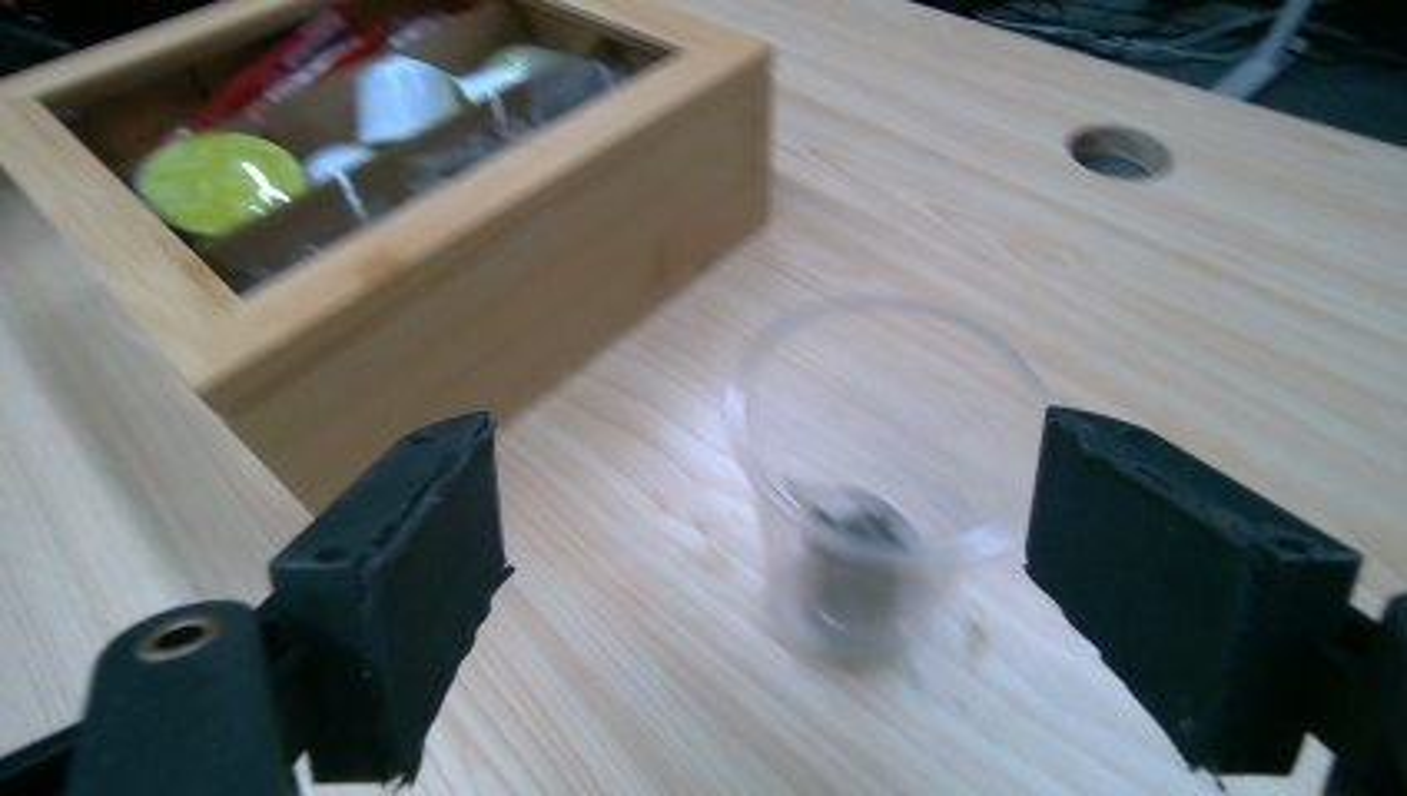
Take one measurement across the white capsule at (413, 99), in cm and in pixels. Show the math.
True span ≈ 4.3 cm
Edge pixels: (356, 99), (459, 99)
Span in pixels = 459 − 356 = 103 px
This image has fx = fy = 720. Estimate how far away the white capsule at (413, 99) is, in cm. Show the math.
Distance from the camera = focal length × true span ÷ span in pixels = 720 × 4.3 ÷ 103 = 30.1 cm
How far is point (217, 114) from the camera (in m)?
0.32
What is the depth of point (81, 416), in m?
0.29
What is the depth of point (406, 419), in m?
0.24
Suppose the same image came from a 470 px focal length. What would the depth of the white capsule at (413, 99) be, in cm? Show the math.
Distance from the camera = focal length × true span ÷ span in pixels = 470 × 4.3 ÷ 103 = 19.6 cm
